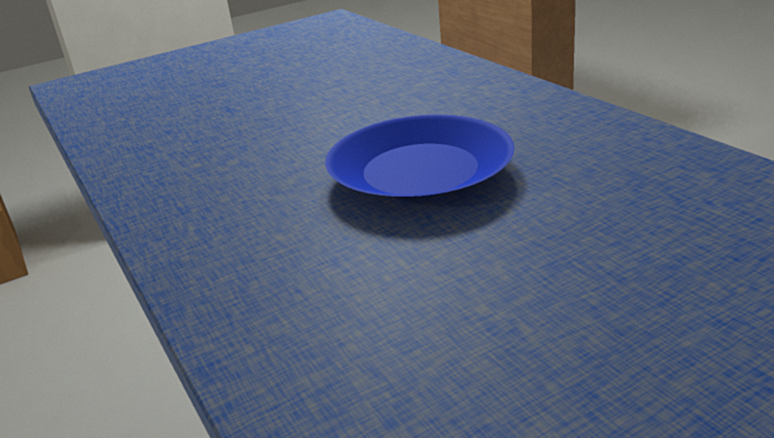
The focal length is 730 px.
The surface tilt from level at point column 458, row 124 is 30°.
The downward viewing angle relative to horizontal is 30°.
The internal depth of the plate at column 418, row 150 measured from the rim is 17 mm.
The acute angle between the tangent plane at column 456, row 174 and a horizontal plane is 0°.
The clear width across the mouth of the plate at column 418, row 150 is 165 mm.
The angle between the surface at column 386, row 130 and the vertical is 60°.
